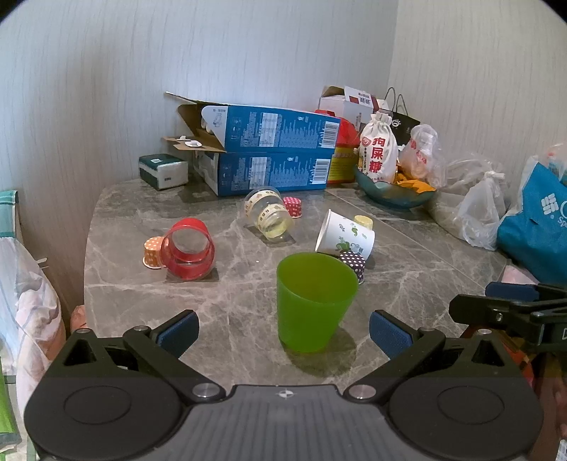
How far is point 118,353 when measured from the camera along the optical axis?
0.076 meters

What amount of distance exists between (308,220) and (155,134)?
50.6 centimetres

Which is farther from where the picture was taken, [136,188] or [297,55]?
[297,55]

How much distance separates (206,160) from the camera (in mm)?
601

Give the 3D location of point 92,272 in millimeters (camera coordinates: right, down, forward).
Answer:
(-277, 30, 310)

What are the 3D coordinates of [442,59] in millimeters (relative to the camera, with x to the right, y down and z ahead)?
(665, -800, 732)

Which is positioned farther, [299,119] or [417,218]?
[417,218]

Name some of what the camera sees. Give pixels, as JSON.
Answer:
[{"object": "upright green cup", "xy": [315, 301]}]

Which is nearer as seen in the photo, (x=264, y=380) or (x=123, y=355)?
(x=123, y=355)

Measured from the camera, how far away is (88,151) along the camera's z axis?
54.0 centimetres

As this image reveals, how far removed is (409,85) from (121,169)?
1.178 metres

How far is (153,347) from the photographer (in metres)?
0.075

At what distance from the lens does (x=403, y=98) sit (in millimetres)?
961

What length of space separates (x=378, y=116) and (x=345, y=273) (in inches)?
22.25

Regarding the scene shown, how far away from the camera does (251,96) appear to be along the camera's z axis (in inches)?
28.98

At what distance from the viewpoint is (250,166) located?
1.888 ft

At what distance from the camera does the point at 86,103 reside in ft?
1.539

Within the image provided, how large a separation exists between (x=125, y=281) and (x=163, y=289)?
0.058m
